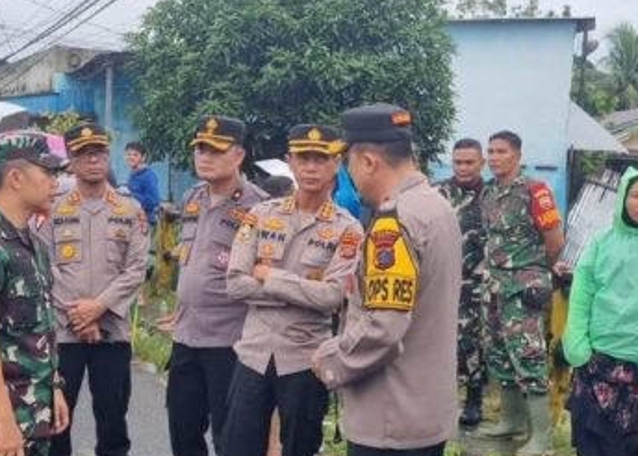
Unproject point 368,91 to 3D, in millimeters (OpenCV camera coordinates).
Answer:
(732, -2013, 13670)

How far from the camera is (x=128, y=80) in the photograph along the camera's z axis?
1978 cm

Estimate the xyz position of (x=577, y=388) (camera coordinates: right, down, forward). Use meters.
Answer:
(1.15, 0.71, 4.06)

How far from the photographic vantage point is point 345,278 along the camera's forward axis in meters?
3.52

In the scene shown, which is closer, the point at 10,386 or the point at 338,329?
the point at 10,386

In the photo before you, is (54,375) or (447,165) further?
(447,165)

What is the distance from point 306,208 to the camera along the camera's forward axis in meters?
3.62

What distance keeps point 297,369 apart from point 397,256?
0.91 metres

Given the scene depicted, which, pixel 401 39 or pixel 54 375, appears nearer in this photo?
pixel 54 375

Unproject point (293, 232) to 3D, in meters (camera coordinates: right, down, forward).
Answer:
(-0.10, 0.02, 3.59)

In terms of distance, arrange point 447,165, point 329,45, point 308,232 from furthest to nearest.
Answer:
point 447,165 > point 329,45 > point 308,232

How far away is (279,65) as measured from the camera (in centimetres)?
1329

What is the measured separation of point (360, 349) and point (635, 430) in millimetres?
1086

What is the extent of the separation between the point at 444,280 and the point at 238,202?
1.48 m

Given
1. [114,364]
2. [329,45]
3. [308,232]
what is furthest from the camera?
[329,45]

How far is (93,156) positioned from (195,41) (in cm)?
1017

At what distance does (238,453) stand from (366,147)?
4.32 ft

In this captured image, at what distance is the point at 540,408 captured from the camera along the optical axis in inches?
196

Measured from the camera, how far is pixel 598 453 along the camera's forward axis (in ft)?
13.0

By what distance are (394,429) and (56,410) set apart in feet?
3.76

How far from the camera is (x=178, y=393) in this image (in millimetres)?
4055

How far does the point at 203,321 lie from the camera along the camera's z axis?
3940 mm

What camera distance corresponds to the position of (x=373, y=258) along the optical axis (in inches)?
106
